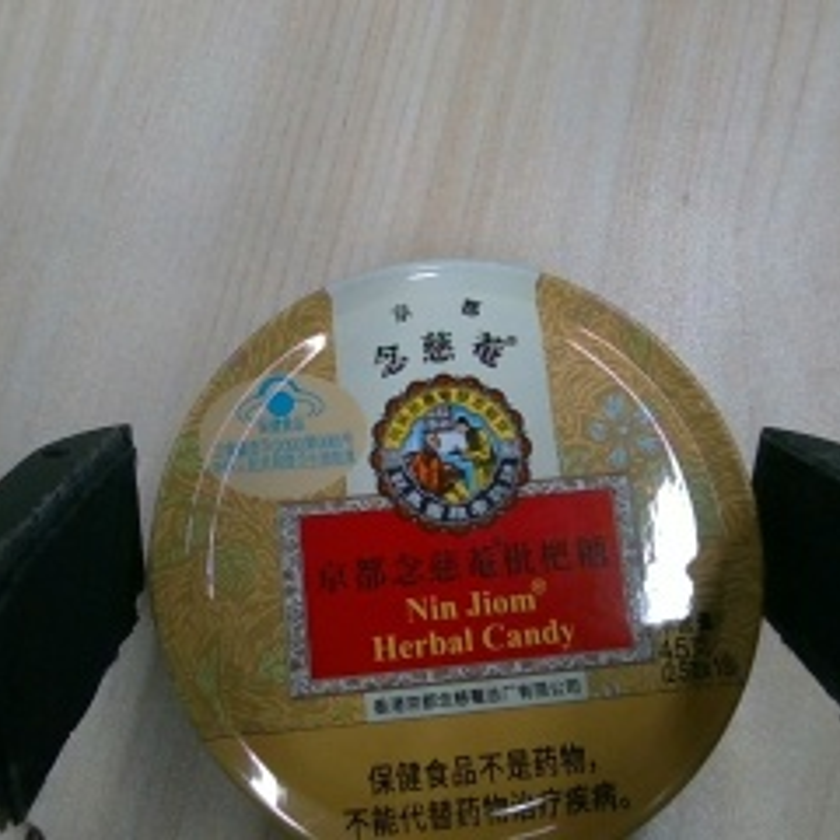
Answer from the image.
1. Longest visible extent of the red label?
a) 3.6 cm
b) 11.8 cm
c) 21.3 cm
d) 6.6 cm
a) 3.6 cm
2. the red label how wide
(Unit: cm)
1.4 cm.
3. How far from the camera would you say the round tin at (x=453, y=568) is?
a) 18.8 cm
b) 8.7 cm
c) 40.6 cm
b) 8.7 cm
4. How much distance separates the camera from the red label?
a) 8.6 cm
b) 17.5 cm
a) 8.6 cm
